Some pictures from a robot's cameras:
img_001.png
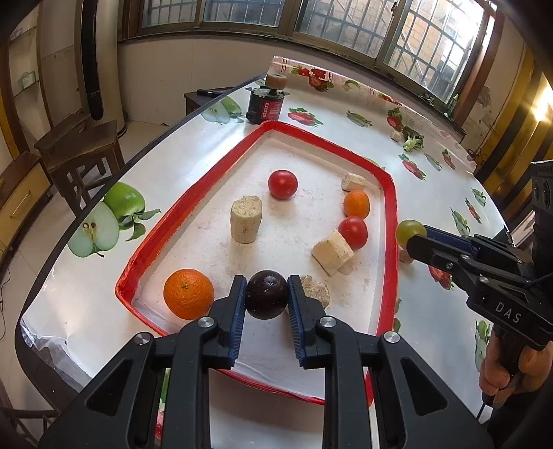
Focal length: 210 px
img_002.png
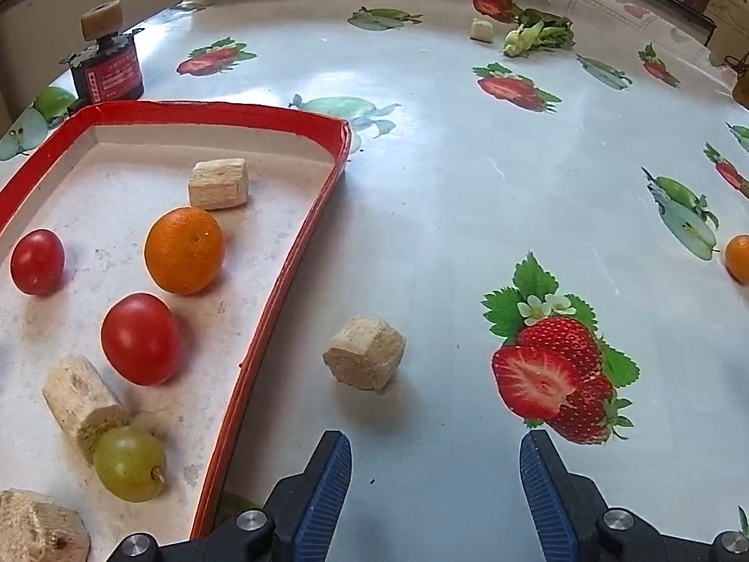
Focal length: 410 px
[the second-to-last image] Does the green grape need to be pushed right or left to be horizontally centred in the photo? left
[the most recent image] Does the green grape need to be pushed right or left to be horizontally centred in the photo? right
